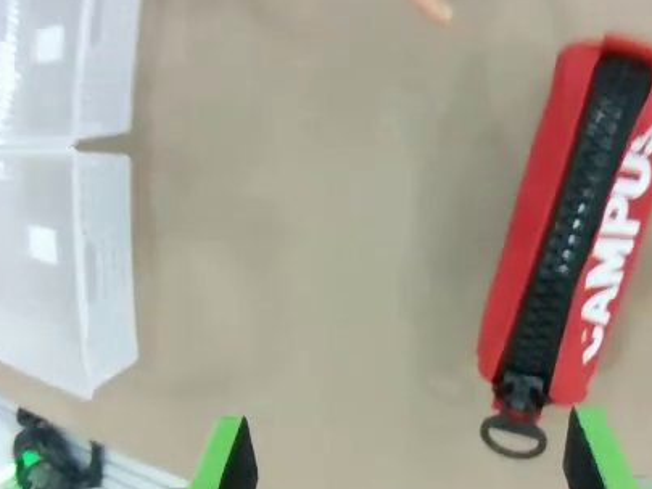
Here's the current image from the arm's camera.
Tell me the distance from the camera to the spot at pixel x=606, y=44. Roughly 25.8 cm
Tell me how far into the scene the spot at pixel x=586, y=166 sits, measured from the camera. Roughly 24.7 cm
Quick one: depth of the spot at pixel x=530, y=237? Roughly 30.9 cm
